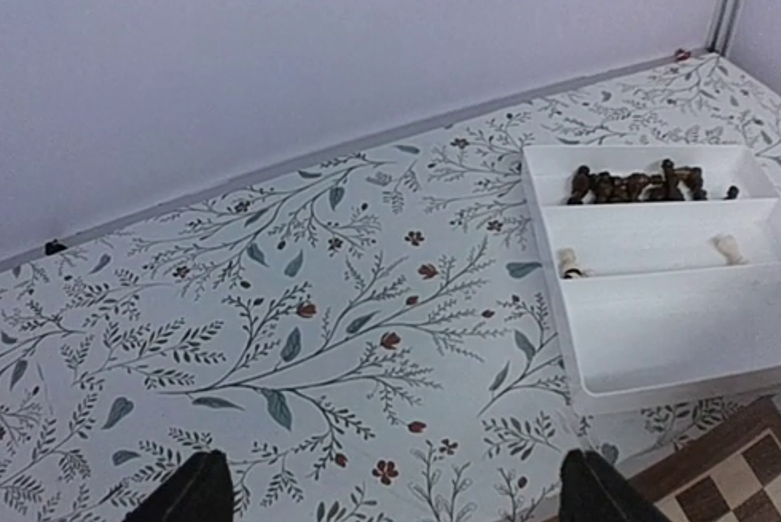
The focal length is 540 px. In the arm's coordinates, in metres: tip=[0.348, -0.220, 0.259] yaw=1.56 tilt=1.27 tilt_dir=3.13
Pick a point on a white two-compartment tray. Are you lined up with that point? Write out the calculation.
White two-compartment tray: at (665, 324)
Going straight down, the gripper lands: below the picture
Gap right in the picture ~ 0.214 m
Gap up in the picture ~ 0.192 m
Picture right, in the arm's axes = (cos(yaw), sin(yaw)) = (cos(1.56), sin(1.56)) = (0.011, 1.000)
Picture up, in the arm's axes = (-sin(yaw), cos(yaw)) = (-1.000, 0.011)
Move = gap right * picture right + gap up * picture up = 0.214 * (0.011, 1.000) + 0.192 * (-1.000, 0.011) = (-0.190, 0.216) m
Target = tip + move = (0.348, -0.220) + (-0.190, 0.216) = (0.158, -0.004) m
Length of the move = sqrt((-0.190)**2 + 0.216**2) = 0.288 m
Lined up (within 0.02 m)? 0.288 >= 0.02, so no
